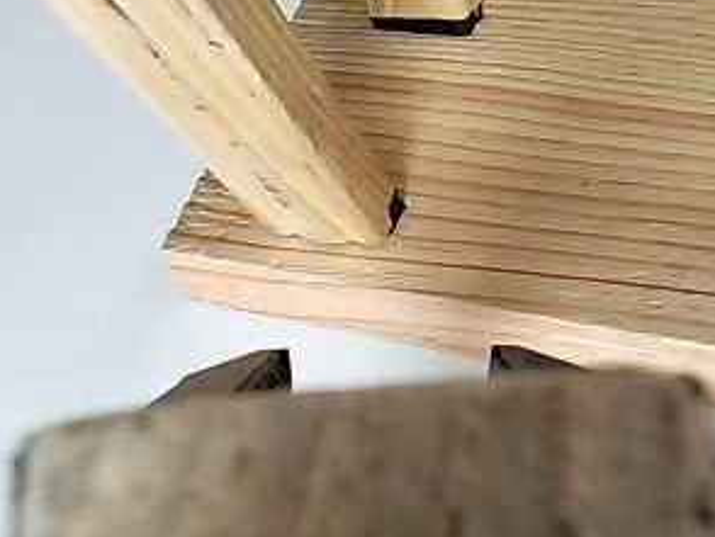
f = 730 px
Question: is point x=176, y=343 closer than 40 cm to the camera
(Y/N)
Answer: Y.

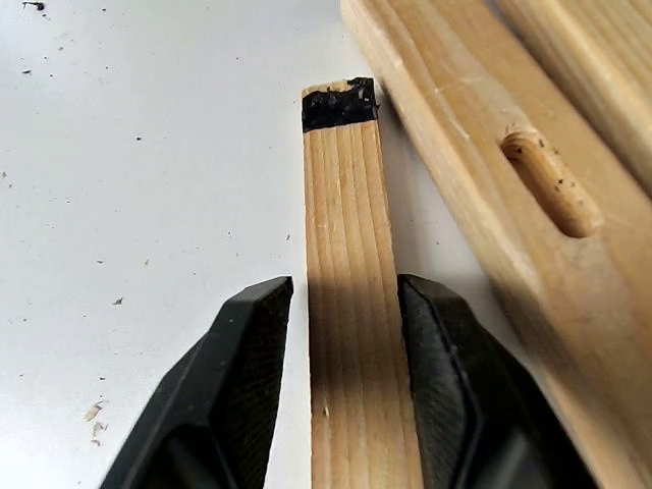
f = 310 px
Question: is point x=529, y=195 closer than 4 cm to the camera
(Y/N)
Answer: N.

